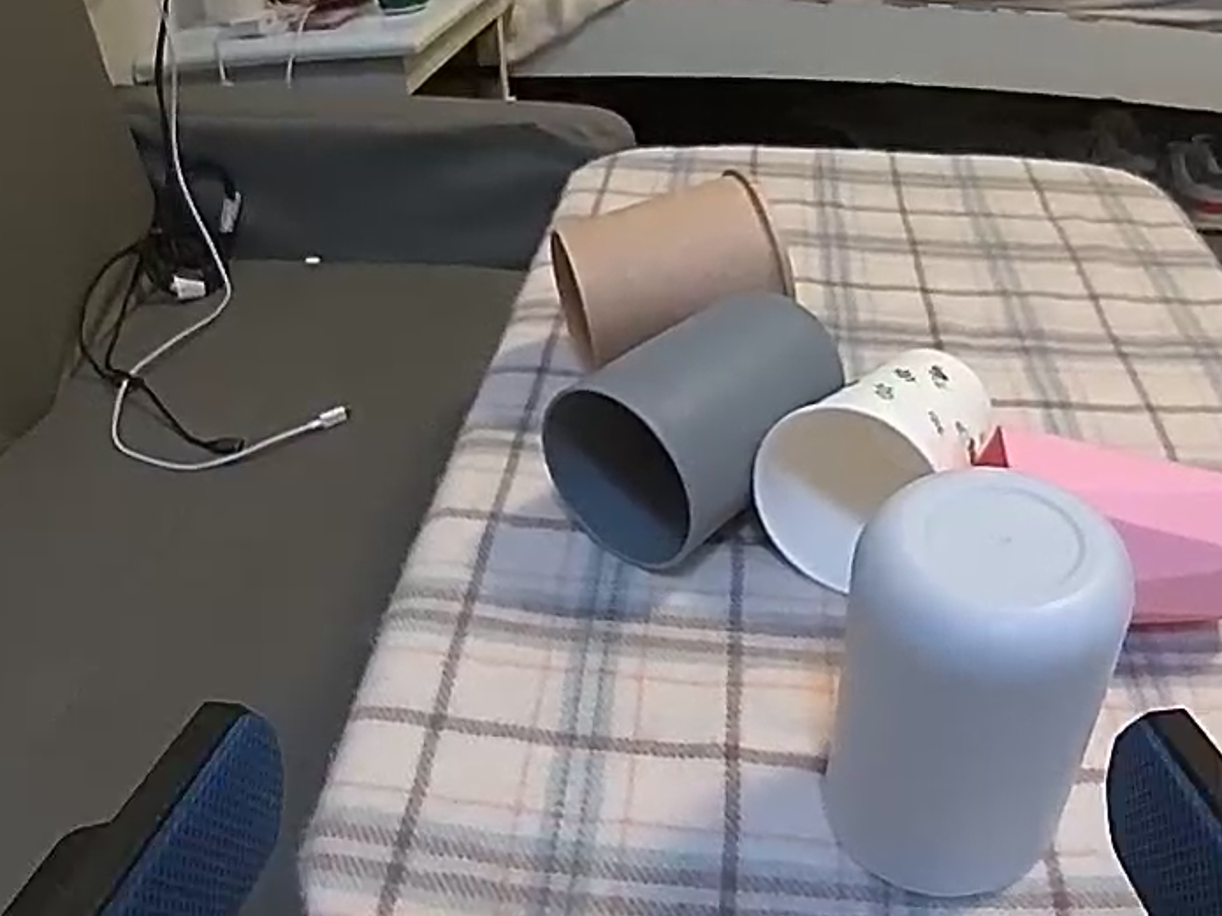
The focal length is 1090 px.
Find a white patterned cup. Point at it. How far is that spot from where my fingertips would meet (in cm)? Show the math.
Where the fingertips would meet: pixel (690, 699), depth ≈ 13.1 cm
White patterned cup: pixel (922, 415), depth ≈ 35.7 cm
Ahead = object depth - fingertip depth = 35.7 - 13.1 = 22.6 cm
Right of the fingertips ≈ 7.7 cm
Down from the fingertips ≈ -3.5 cm
Straight-line distance = √(ahead² + right² + down²) = √(22.6² + 7.7² + (-3.5)²) = 24.1 cm
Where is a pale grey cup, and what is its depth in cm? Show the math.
Location: (755, 368)
Edge pixels: (575, 518), (810, 314)
Apparent size = √((810 - 575)² + (518 - 314)²) = 311 px
Physical size ≈ 11.6 cm
Distance = focal length × physical size / apparent size = 1090 × 11.6 / 311 = 40.7 cm
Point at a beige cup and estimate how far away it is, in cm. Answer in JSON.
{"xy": [647, 266], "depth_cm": 44.3}
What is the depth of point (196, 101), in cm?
104.9
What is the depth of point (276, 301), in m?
0.978
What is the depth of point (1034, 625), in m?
0.226
